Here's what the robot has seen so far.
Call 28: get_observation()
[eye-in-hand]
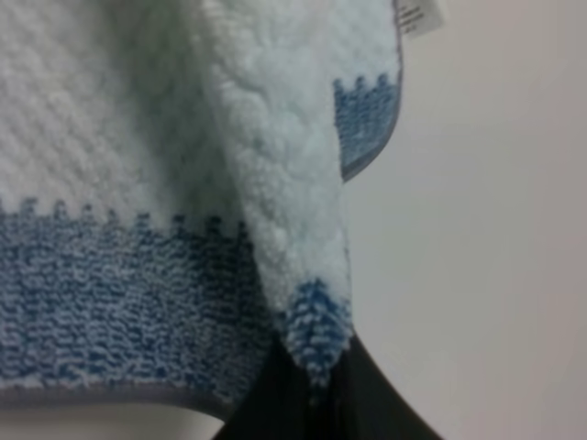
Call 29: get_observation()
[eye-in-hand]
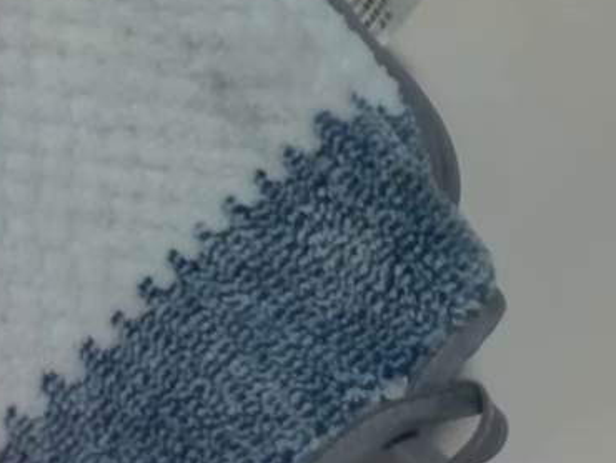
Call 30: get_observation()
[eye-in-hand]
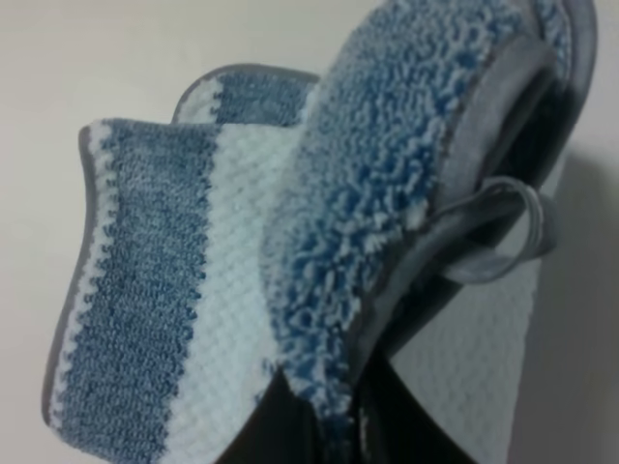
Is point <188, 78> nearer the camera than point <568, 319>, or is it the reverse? Point <568, 319>, it seems.
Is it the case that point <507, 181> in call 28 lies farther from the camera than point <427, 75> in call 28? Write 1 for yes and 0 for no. 1
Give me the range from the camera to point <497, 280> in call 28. Looks like 30 centimetres.
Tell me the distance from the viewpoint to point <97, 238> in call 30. It's roughly 25 centimetres from the lens.
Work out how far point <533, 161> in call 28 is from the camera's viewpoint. About 29 centimetres from the camera.
